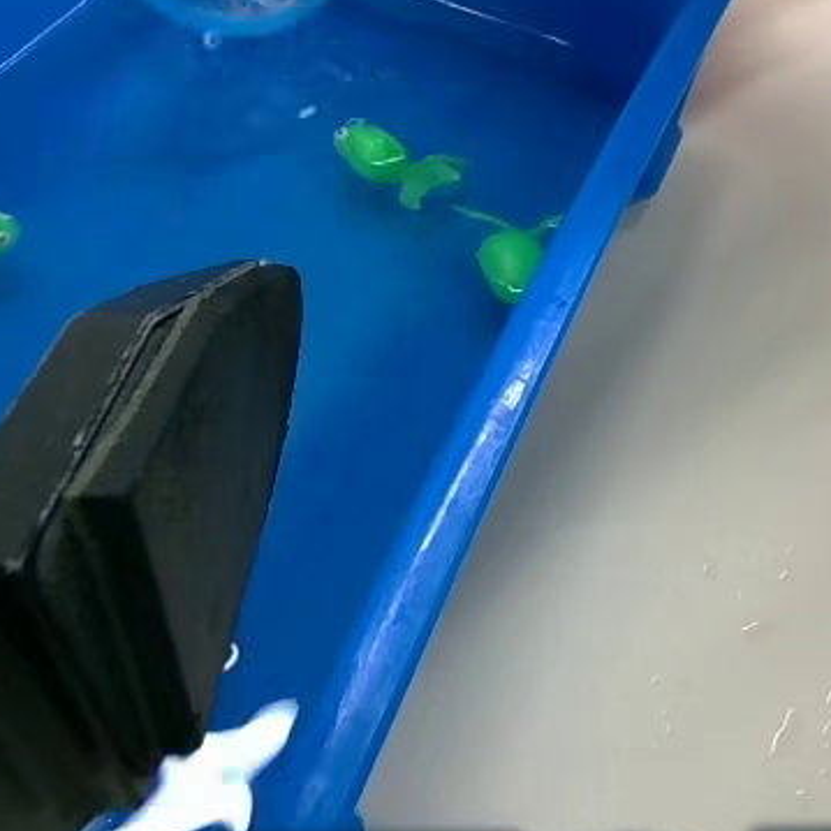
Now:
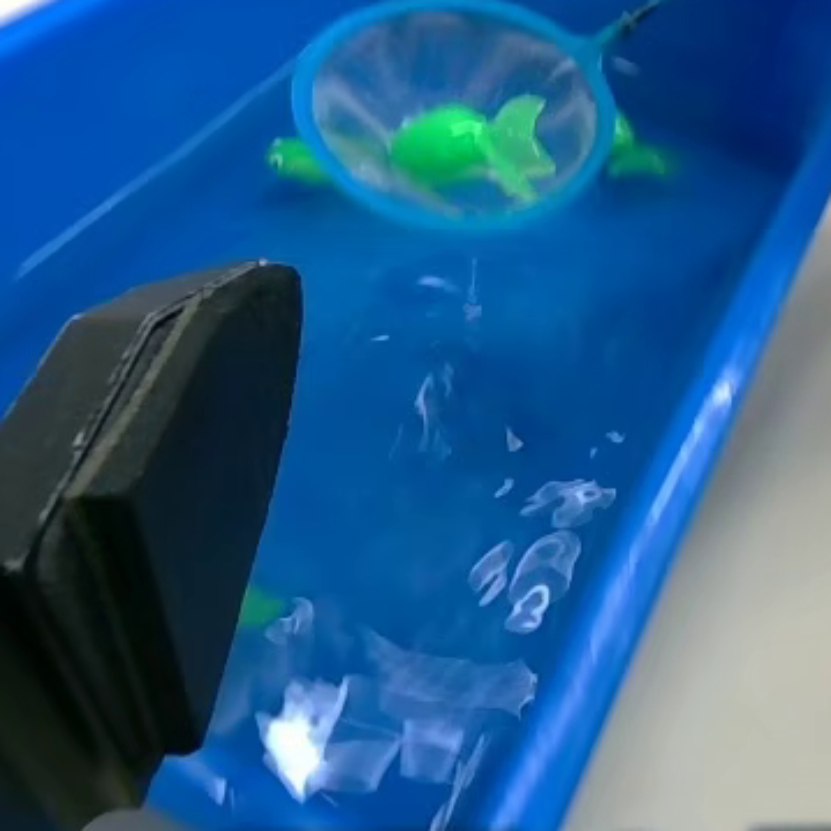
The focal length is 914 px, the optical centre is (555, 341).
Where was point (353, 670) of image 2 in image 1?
hidden
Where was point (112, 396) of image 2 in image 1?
on the gripper
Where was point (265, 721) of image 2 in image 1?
hidden
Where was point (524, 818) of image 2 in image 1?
out of view
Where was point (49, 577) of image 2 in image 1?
on the gripper
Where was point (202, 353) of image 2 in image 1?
on the gripper
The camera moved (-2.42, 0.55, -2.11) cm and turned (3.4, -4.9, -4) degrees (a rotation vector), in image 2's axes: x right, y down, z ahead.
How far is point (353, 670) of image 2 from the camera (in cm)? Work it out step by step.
In image 1: hidden, so can't triangulate
Estimated depth: about 18.8 cm
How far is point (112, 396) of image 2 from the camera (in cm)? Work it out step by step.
In image 1: it moves with the camera, so can't triangulate
Estimated depth: about 6.3 cm
